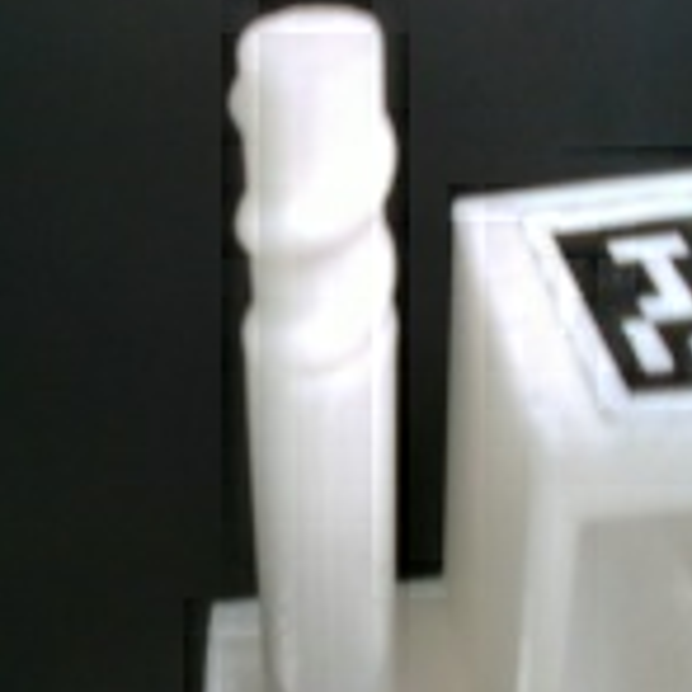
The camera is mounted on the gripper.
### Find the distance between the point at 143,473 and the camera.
14.5 centimetres

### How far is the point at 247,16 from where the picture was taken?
13.2 centimetres

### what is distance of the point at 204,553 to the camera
14.9 centimetres

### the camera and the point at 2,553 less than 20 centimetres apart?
yep

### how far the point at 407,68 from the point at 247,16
2.9 centimetres

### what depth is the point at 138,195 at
13.6 centimetres

